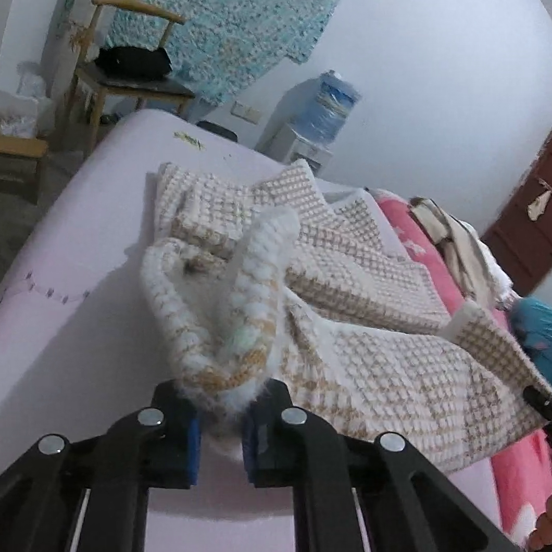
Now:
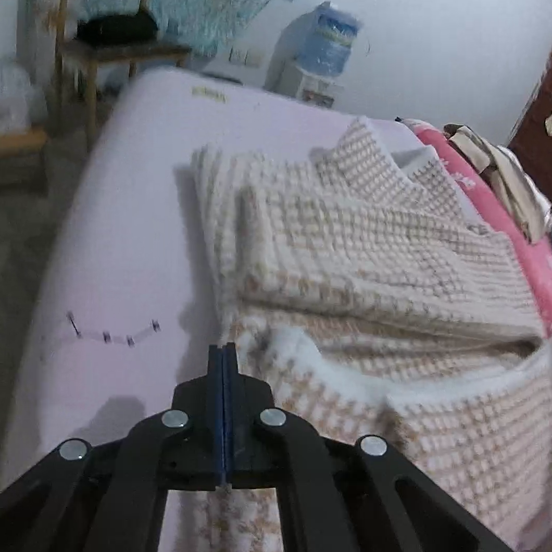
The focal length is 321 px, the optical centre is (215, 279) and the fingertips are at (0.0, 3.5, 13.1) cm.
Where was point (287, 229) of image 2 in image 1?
[210, 214]
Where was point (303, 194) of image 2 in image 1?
[229, 199]
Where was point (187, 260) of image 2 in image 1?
[139, 232]
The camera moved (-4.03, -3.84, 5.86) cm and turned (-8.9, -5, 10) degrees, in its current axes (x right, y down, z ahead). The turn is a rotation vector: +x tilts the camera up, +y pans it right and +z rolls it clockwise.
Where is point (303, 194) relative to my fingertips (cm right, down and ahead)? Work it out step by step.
Match in image 1: (229, 199)
Lens distortion: too large to triangulate
Depth ≈ 24.6 cm
Right of the camera ≈ 7.2 cm
Down from the camera ≈ -6.8 cm
Offset = (right, down, depth) - fingertips = (7.2, -6.8, 24.6) - (0.0, 3.5, 13.1) = (7.2, -10.3, 11.5) cm
Is that point where the fingertips would close? no
